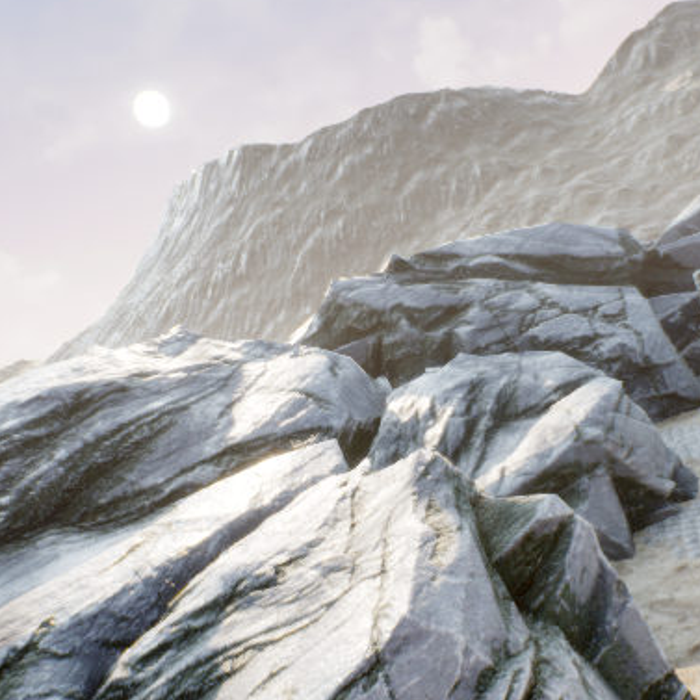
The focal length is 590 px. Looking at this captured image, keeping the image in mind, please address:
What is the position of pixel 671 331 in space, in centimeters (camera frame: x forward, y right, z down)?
(1975, 1086, -62)

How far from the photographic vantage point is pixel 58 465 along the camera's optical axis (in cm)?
1245

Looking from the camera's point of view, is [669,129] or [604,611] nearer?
[604,611]

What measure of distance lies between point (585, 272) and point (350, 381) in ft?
37.7

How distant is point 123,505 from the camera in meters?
11.8

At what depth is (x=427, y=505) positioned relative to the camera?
6161mm

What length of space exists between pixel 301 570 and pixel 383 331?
15.2m

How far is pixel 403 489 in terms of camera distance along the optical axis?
658 centimetres

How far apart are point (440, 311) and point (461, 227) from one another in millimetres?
61564

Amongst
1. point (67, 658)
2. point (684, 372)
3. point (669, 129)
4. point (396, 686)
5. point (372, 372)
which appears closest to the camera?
point (396, 686)

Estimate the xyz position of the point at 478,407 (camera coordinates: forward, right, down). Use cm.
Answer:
(1361, 296, 133)

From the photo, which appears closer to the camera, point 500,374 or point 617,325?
point 500,374

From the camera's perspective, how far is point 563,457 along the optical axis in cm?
1058

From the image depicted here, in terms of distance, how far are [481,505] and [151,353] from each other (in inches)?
531

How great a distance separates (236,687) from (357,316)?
1719 centimetres

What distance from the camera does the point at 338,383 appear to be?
14420 millimetres

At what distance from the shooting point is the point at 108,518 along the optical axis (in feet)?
38.1

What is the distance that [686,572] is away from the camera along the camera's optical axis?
8.95 meters

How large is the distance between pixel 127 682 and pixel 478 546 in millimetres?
3979

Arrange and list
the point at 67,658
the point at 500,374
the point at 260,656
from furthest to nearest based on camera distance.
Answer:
the point at 500,374, the point at 67,658, the point at 260,656

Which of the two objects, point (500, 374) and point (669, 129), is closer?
point (500, 374)

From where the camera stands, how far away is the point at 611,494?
10.4m

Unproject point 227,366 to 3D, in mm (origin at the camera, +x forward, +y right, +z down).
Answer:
(16559, -3374, 467)
